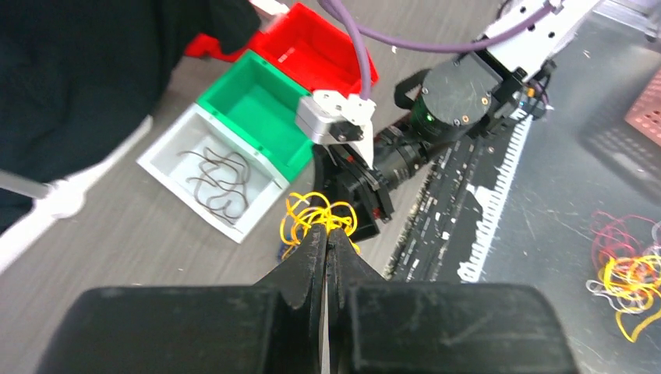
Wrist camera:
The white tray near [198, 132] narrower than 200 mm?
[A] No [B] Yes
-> B
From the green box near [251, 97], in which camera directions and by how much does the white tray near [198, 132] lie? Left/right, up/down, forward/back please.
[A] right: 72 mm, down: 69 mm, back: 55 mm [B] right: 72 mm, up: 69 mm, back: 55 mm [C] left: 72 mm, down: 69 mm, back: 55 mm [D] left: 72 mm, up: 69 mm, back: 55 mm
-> C
